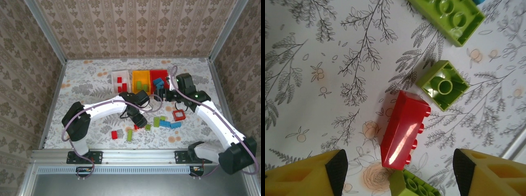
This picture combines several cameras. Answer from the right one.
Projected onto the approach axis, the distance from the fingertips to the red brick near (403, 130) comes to 0.035m.
